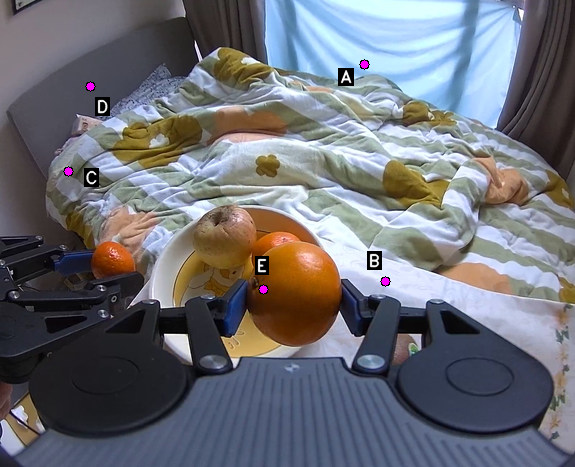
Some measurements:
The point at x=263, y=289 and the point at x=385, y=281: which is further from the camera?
point at x=385, y=281
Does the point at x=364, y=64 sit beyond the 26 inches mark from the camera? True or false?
True
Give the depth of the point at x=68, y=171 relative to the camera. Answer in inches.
25.1
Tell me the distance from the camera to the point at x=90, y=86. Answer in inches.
30.8
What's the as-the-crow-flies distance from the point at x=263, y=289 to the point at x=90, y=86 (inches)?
48.0
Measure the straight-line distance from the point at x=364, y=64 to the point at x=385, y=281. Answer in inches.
49.4
